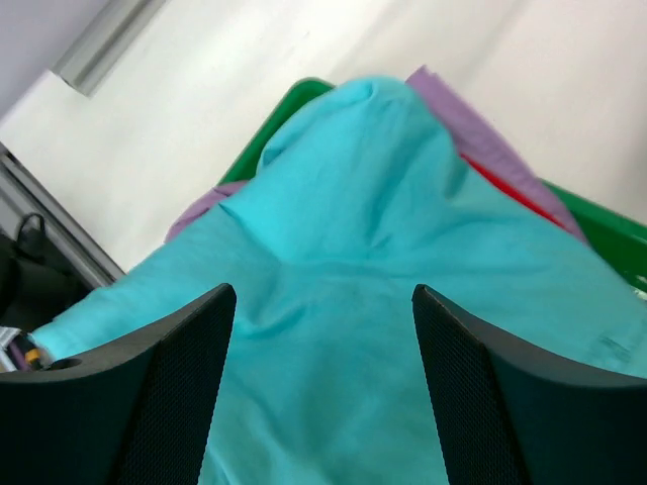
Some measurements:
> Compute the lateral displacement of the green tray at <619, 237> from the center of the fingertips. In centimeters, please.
Right: 18.7 cm.
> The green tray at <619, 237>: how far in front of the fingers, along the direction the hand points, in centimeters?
8.0 cm.
